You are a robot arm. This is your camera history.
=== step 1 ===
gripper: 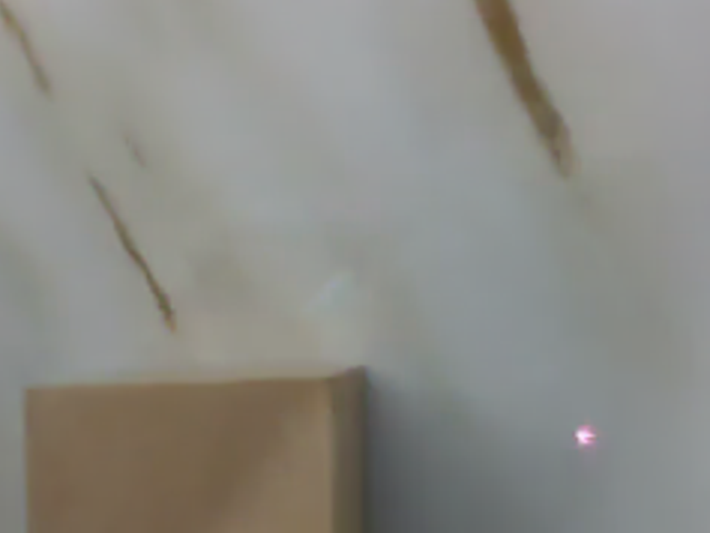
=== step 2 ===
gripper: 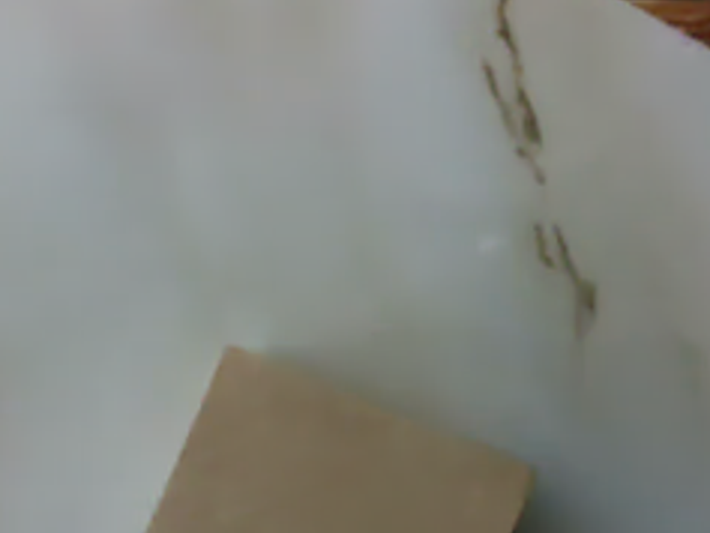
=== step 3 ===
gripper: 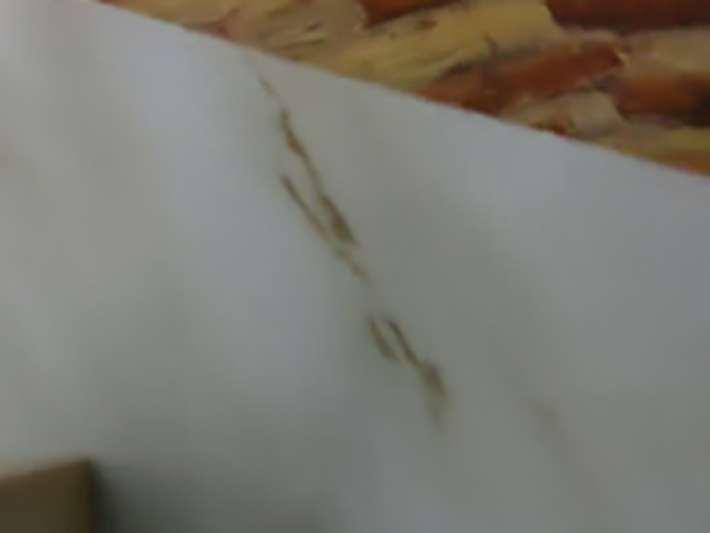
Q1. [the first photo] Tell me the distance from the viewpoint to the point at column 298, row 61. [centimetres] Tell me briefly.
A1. 29.7 cm or so.

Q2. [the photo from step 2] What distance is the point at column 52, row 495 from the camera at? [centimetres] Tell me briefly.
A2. About 30.0 cm from the camera.

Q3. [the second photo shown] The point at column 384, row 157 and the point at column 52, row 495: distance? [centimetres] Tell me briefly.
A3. Best guess: 10.6 cm.

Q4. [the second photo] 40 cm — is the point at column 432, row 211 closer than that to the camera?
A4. yep

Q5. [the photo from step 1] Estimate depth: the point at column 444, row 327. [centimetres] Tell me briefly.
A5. 29.8 cm from the camera.

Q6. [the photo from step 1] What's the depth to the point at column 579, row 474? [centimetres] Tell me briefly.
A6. Around 29.7 cm.

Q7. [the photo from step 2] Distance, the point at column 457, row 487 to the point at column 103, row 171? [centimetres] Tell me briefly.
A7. Roughly 11.2 cm.

